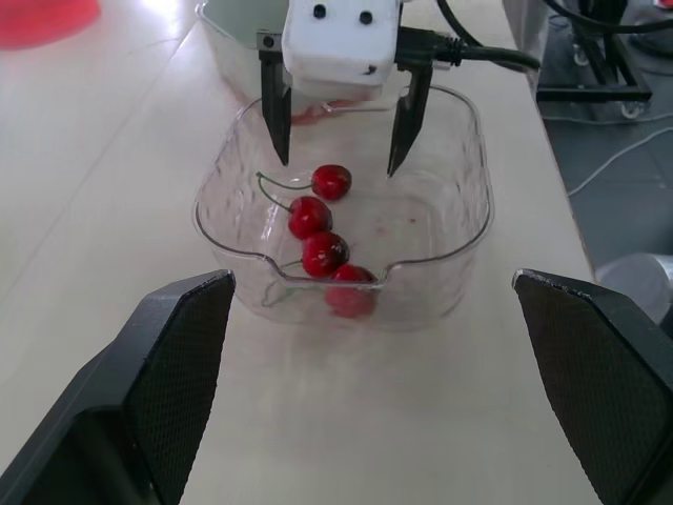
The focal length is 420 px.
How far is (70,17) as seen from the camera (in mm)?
528

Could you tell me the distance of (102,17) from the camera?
57.5 centimetres

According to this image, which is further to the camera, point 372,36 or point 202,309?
point 372,36

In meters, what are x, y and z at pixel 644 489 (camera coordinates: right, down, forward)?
(0.046, 0.035, 0.062)

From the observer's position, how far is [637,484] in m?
0.06

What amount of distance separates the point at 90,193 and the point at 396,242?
0.25 meters

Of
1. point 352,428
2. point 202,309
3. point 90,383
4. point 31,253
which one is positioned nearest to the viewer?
point 90,383

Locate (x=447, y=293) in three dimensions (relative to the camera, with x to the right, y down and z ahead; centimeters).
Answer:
(6.6, 2.3, 25.0)

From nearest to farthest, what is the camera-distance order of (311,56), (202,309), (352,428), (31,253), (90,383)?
(90,383), (202,309), (311,56), (352,428), (31,253)

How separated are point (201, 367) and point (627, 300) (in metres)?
0.08

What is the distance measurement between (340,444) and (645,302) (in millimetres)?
330

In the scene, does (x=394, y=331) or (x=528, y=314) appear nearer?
(x=528, y=314)

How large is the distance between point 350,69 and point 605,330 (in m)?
0.14

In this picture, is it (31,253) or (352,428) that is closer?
(352,428)

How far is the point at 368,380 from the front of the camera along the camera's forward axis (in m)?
0.22

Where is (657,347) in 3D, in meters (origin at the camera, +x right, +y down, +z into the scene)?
(0.049, 0.014, 0.062)

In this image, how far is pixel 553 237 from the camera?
0.27m

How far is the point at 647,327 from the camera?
0.07 metres

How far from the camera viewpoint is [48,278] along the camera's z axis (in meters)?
0.28

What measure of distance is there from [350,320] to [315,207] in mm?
78

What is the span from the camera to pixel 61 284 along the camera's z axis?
279mm

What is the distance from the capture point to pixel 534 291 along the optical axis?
91 mm

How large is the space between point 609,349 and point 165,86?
47.6 cm
